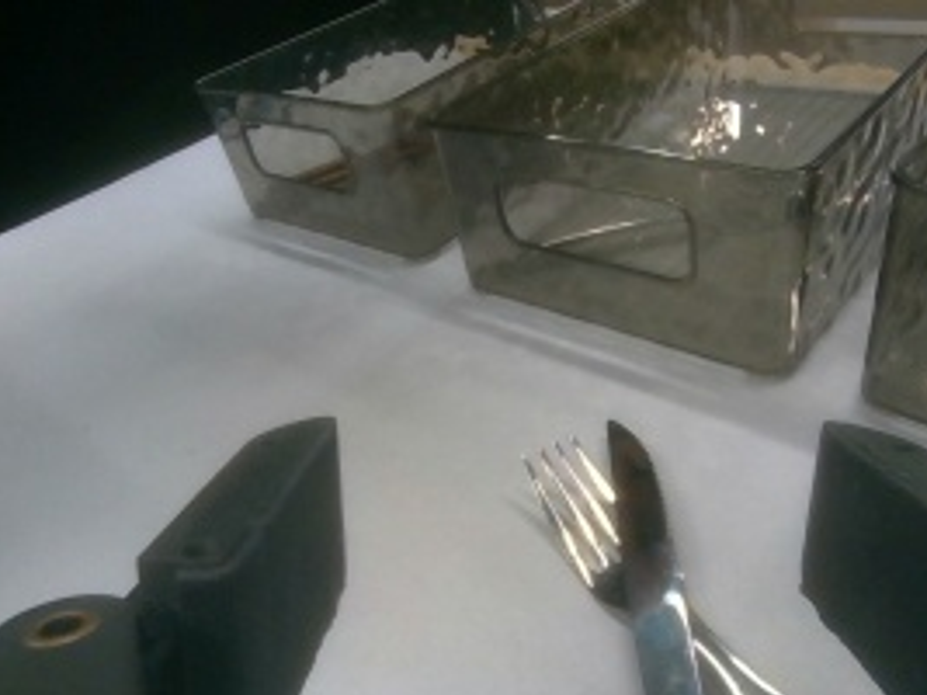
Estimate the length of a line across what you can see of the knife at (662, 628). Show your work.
Real size ≈ 1.4 cm
Endpoints: (634, 634), (689, 623)
Size in pixels = √((689 - 634)² + (634 - 623)²) = 56 px
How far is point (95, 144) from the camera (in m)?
0.68
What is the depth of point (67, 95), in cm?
65.3
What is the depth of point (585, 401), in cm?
27.1
